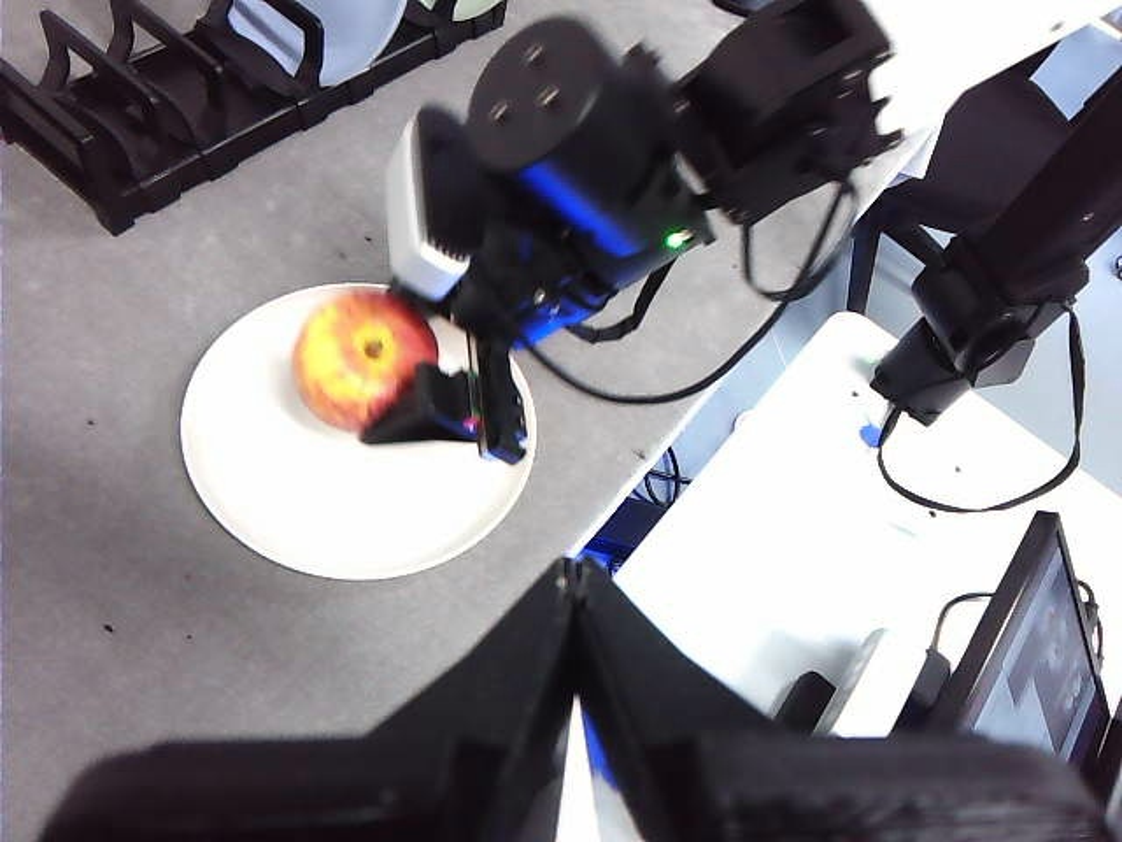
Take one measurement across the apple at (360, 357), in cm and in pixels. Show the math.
Physical span ≈ 6.2 cm
Endpoints: (314, 309), (396, 396)
Span in the image = √((396 − 314)² + (396 − 309)²) = 120 px
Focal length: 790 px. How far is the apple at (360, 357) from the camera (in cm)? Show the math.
Distance = focal length × physical span / span in the image = 790 × 6.2 / 120 = 40.8 cm
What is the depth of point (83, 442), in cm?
44.4
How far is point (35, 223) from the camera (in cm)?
50.5
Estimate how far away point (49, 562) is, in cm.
41.0
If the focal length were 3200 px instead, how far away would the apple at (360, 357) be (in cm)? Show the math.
Distance = focal length × physical span / span in the image = 3200 × 6.2 / 120 = 165.3 cm
